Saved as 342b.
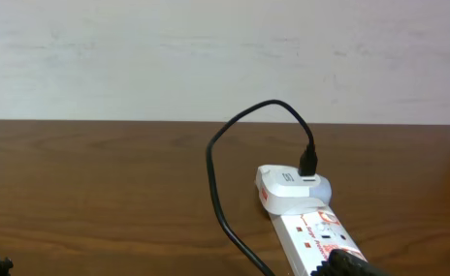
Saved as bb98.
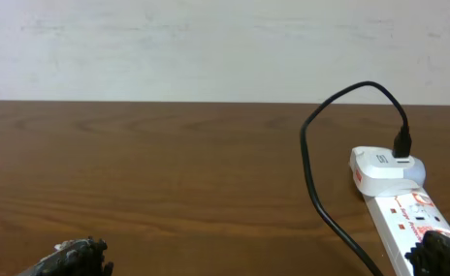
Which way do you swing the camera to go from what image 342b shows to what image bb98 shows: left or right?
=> Left.
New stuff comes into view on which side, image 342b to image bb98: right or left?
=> Left.
